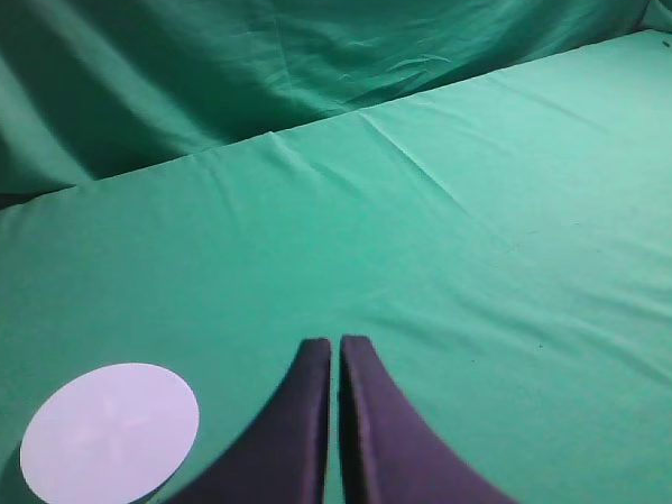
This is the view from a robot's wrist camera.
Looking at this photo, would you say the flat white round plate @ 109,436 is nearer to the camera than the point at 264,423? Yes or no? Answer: no
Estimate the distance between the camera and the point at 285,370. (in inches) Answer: 16.9
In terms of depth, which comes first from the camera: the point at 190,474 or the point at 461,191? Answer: point at 190,474
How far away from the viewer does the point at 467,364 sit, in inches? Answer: 16.4
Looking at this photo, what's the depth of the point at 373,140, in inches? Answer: 28.2
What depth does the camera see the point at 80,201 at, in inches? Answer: 26.3
